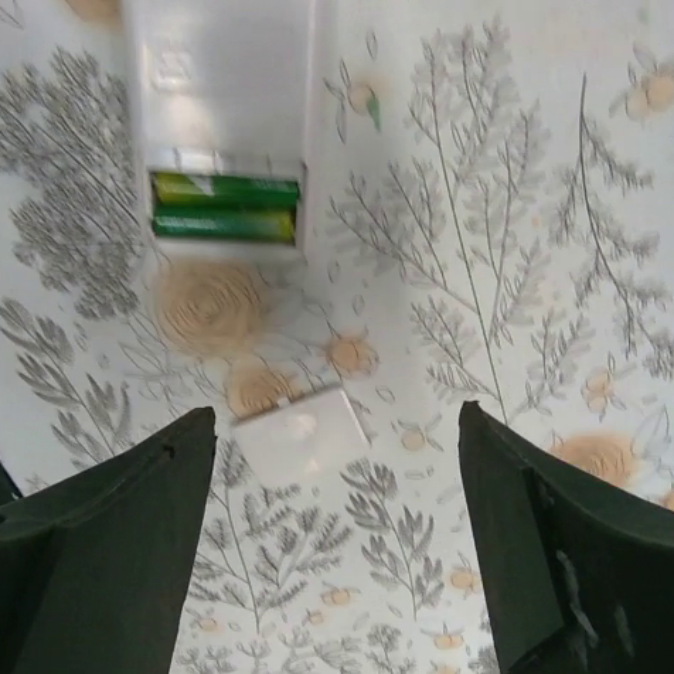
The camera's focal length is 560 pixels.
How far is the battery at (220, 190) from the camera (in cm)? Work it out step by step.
True span ≈ 4.4 cm
Edges: (153, 188), (300, 194)
Apparent span = √((300 − 153)² + (194 − 188)²) = 147 px
Distance from the camera = focal length × true span ÷ apparent span = 560 × 4.4 ÷ 147 = 16.8 cm
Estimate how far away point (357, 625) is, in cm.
28.3
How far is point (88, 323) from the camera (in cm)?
20.4
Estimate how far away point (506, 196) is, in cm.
18.7
